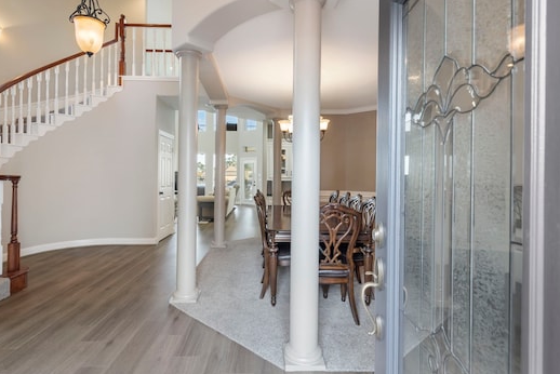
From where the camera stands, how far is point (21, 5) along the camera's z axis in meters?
5.16

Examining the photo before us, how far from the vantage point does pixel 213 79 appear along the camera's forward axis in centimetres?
414

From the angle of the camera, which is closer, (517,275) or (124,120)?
(517,275)

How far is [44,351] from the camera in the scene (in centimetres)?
221

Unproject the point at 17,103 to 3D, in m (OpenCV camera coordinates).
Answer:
(-4.34, -1.39, 4.98)

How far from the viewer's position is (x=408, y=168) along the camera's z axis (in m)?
1.09

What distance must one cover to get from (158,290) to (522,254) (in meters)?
3.50

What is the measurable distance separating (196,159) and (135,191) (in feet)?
9.82

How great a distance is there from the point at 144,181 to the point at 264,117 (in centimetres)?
292

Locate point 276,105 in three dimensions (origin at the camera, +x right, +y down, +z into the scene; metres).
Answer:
(-0.08, -1.59, 5.98)

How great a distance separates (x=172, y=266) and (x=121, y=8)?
582cm

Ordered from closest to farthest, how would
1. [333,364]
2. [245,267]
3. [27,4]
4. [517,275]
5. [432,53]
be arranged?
[517,275], [432,53], [333,364], [245,267], [27,4]

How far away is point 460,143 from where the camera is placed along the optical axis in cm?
85

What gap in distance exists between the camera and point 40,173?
4.75 meters

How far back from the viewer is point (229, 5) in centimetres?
238

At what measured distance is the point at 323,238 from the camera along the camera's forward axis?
279 centimetres

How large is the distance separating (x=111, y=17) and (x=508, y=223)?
26.5ft

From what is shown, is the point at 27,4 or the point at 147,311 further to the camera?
the point at 27,4

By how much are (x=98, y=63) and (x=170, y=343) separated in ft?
17.5

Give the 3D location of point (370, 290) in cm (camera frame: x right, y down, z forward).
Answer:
(95, 108, 335)

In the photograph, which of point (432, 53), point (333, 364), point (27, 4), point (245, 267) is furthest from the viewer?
point (27, 4)

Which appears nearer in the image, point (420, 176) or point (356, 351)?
point (420, 176)

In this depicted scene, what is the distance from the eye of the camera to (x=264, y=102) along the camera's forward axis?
573 cm
